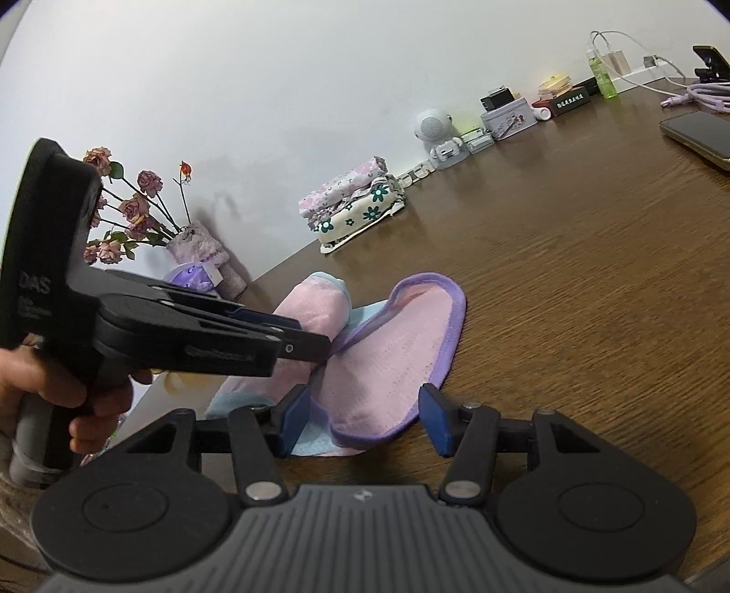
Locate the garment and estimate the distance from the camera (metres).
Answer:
[387, 356], 0.233 metres

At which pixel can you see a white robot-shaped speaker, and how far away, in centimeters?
[437, 132], 63.5 centimeters

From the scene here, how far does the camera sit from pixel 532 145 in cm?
45.4

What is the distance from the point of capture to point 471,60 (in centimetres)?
58.9

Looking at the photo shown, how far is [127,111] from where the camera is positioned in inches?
28.53

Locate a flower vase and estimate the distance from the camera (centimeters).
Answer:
(196, 247), 81.5 centimeters

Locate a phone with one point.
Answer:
(697, 137)

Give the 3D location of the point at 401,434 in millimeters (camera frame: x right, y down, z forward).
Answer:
(19, 66, 169)

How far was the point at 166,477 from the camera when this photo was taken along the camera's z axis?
0.05 meters

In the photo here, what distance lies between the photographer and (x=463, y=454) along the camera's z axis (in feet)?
0.23

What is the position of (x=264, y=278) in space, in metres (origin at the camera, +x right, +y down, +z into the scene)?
(-0.264, -0.078, 0.868)

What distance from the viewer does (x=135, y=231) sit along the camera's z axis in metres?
0.70

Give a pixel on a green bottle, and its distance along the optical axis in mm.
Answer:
[602,73], 428 mm

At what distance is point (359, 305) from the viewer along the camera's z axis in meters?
0.34

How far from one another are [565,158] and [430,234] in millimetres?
201

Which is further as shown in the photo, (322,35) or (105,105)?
(105,105)

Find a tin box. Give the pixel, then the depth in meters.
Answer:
(506, 121), 0.588 meters

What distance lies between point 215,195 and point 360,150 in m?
0.42

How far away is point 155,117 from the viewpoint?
0.74m

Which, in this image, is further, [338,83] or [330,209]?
[338,83]

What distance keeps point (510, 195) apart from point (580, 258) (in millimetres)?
178

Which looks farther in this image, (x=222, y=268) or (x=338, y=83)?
(x=222, y=268)

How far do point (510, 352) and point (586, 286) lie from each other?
6.3cm
